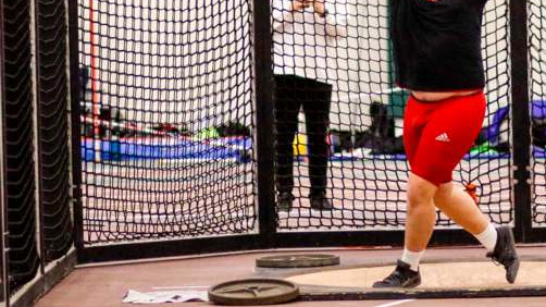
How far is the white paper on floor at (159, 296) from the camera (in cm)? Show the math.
Opposite edges: (122, 297), (207, 295)
Physical span ≈ 39.7 cm
Span in pixels = √((207 − 122)² + (297 − 295)²) = 85 px
Focal length ≈ 2730 px
Distance = focal length × physical span / span in pixels = 2730 × 39.7 / 85 = 1275.1 cm
